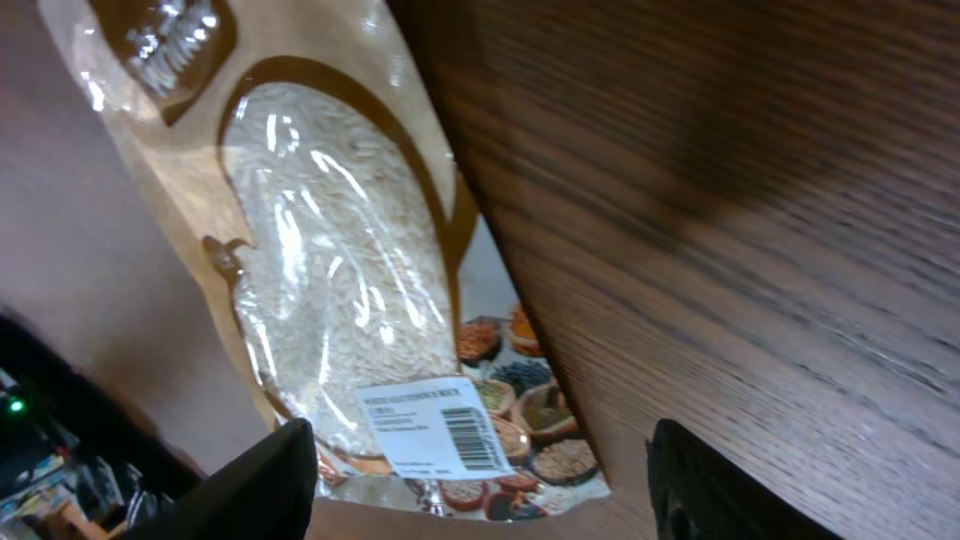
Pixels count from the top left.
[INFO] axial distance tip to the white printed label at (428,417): 5.0 centimetres
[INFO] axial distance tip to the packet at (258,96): 7.0 centimetres
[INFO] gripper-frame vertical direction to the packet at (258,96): up
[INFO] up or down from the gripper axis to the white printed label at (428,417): down
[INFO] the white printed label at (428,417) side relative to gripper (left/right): left
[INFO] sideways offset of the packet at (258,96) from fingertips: left 6.1 centimetres
